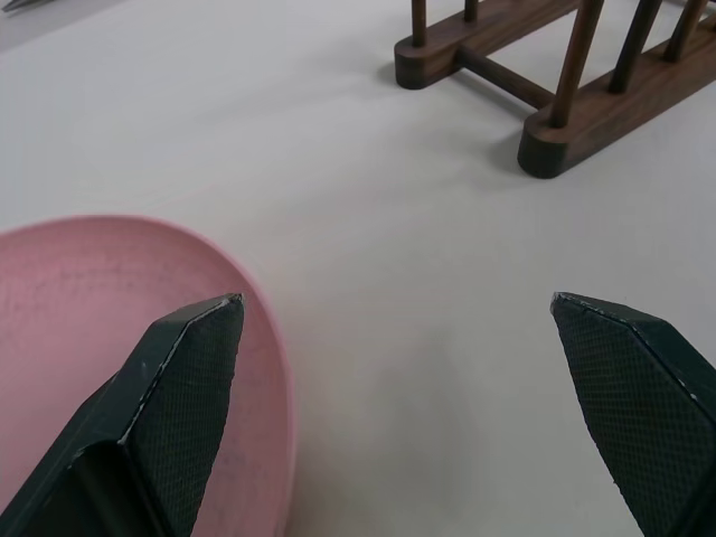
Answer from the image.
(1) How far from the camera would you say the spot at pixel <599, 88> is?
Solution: ~21.7 centimeters
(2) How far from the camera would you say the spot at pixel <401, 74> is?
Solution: ~26.7 centimeters
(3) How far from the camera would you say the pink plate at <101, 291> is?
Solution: ~19.2 centimeters
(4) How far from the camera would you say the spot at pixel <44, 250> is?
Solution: ~18.8 centimeters
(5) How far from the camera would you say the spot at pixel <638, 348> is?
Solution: ~7.1 centimeters
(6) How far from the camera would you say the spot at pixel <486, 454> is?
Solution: ~13.6 centimeters
